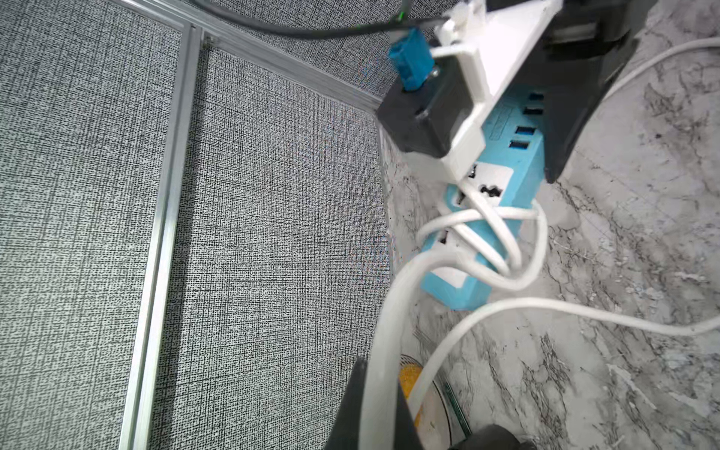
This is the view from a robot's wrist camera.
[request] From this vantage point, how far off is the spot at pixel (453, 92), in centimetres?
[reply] 10.7cm
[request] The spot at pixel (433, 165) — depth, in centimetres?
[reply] 12.6cm
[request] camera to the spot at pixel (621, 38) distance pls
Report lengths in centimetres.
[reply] 12.0cm
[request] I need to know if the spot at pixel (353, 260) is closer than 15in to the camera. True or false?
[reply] False
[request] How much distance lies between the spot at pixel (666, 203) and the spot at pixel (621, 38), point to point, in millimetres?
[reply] 258mm
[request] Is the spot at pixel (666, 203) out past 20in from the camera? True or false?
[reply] False
